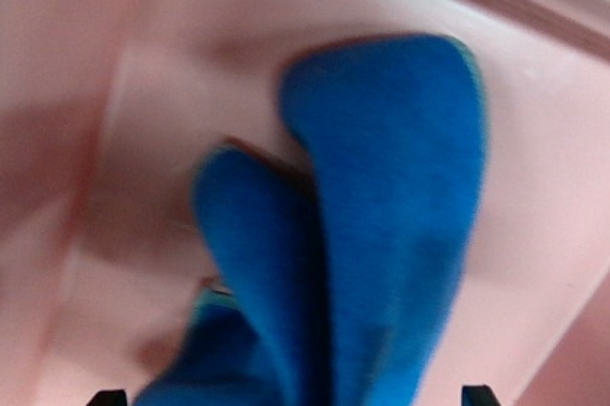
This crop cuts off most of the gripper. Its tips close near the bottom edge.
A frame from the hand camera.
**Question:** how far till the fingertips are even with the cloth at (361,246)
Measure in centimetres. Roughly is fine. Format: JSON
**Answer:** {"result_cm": 1}

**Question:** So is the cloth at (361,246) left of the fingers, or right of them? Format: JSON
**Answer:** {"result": "right"}

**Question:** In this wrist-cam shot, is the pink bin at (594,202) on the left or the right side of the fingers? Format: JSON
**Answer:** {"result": "right"}

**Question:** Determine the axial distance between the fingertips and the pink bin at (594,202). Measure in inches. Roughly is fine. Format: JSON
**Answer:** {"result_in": 3}

